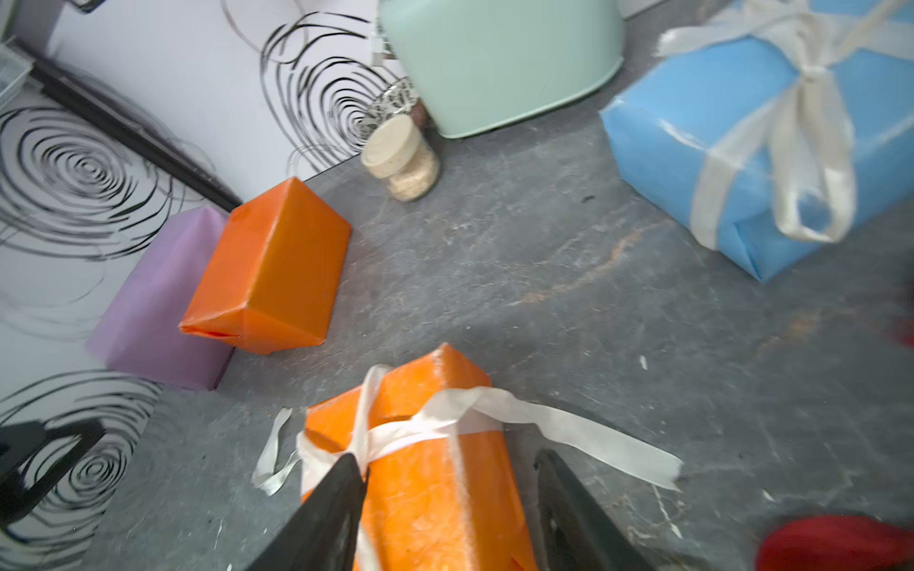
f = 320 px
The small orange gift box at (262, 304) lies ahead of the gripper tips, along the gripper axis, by 23.3cm.
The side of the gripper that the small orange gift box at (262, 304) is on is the left.
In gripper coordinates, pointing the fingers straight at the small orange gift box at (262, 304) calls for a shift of 20.1cm to the left and 8.3cm down.
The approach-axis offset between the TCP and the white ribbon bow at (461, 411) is 7.8cm.
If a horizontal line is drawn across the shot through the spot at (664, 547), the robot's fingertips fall above it.
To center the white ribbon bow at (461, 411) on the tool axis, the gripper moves 0.8cm to the right and 6.2cm down.
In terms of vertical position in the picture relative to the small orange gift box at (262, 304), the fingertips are further down.
